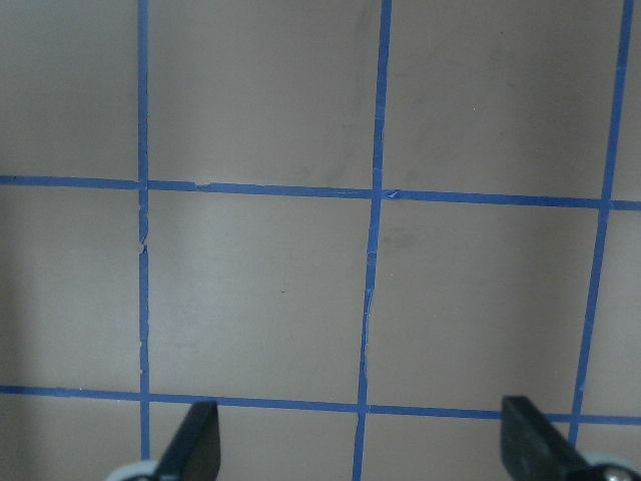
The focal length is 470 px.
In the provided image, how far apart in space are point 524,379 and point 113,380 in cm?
45.5

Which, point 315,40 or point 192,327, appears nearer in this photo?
point 315,40

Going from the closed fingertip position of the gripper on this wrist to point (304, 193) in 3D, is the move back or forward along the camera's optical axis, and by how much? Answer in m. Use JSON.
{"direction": "forward", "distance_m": 0.325}

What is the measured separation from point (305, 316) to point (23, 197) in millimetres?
325

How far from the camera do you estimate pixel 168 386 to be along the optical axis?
1.700ft

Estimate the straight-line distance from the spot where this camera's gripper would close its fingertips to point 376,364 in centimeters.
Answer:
36.1

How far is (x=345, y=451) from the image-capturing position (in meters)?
0.526

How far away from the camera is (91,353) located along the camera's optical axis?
1.686 ft

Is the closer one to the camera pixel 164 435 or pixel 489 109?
pixel 489 109

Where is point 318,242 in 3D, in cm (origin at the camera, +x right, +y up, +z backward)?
(-0.3, 0.0, -49.2)

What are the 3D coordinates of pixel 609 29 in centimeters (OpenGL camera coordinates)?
(28.3, 21.0, -45.5)

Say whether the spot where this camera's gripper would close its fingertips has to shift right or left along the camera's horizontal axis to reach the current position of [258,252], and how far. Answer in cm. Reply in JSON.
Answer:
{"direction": "left", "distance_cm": 7.9}

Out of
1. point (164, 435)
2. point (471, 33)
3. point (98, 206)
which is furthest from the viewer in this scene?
point (164, 435)

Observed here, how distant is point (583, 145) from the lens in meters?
0.472

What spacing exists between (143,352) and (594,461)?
51.9 centimetres

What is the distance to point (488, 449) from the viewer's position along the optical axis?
52.2 cm

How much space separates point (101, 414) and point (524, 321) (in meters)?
0.480

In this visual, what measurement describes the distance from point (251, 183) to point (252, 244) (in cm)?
6.3

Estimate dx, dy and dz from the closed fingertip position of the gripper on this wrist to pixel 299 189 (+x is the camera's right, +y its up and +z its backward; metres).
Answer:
(-0.035, 0.112, -0.324)

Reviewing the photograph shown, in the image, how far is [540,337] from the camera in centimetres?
50.2

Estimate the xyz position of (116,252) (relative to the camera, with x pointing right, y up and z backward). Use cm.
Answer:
(-21.9, -1.1, -49.7)

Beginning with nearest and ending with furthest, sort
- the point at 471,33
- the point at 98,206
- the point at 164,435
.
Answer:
1. the point at 471,33
2. the point at 98,206
3. the point at 164,435

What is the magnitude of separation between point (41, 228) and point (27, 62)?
17.1 cm

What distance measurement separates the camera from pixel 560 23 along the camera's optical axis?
455 millimetres

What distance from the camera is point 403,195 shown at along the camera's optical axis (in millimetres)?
483

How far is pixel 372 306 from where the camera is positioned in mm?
501
